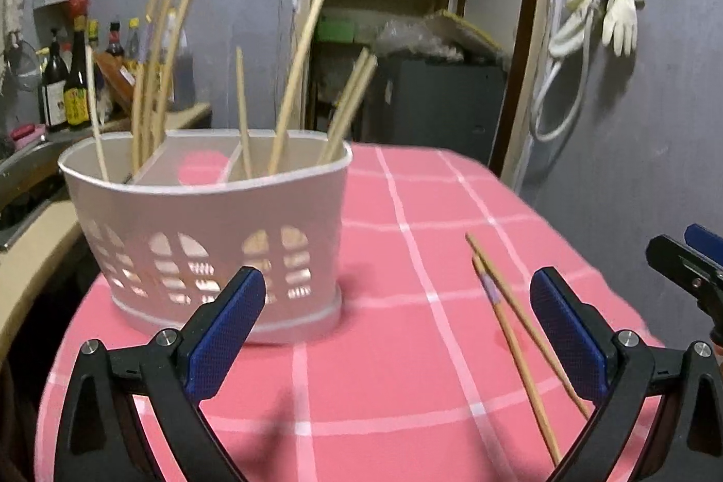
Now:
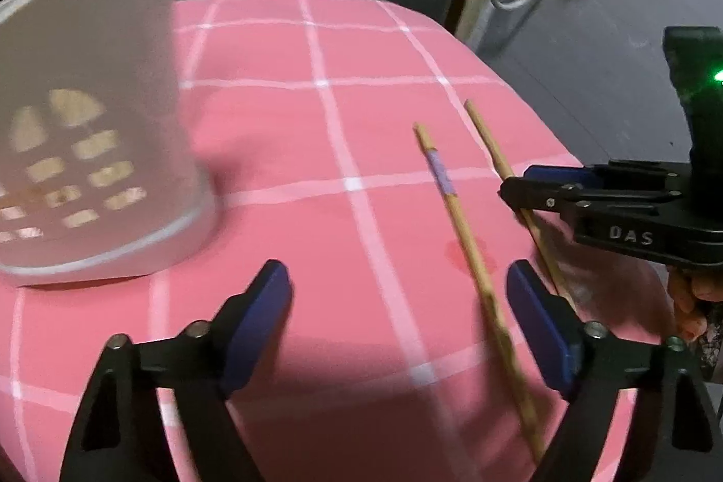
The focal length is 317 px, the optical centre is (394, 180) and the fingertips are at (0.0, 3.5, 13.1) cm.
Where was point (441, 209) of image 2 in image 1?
[491, 313]
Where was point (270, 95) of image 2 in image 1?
[368, 234]
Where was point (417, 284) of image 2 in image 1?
[475, 357]
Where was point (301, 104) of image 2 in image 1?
[390, 242]
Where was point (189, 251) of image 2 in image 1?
[322, 332]
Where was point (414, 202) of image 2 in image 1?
[473, 309]
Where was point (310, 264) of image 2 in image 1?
[405, 345]
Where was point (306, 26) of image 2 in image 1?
[387, 178]
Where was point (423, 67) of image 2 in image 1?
[477, 212]
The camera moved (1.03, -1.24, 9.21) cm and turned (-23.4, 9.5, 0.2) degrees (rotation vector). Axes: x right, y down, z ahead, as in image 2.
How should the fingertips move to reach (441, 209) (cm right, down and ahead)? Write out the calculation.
In image 1: (491, 313)
Lens distortion: too large to triangulate
Depth by eye: about 17.7 cm
Right of the camera = (x - centre x) * depth / focal length = (441 - 394) * 17.7 / 317 = 2.6 cm
Down from the camera = (y - centre y) * depth / focal length = (209 - 180) * 17.7 / 317 = 1.6 cm
Offset = (right, down, depth) - fingertips = (2.6, 1.6, 17.7) - (0.0, 3.5, 13.1) = (2.6, -1.9, 4.6) cm
If I closed now, would that point be between the fingertips? no
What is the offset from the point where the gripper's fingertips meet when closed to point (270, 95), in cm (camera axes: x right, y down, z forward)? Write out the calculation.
In image 1: (368, 234)
Lens distortion: too large to triangulate
Depth by eye: about 20.6 cm
Right of the camera: about -8.8 cm
Down from the camera: about -6.0 cm
Offset = (right, down, depth) - fingertips = (-8.8, -6.0, 20.6) - (0.0, 3.5, 13.1) = (-8.8, -9.5, 7.5) cm
If I closed now, would that point be between the fingertips? no
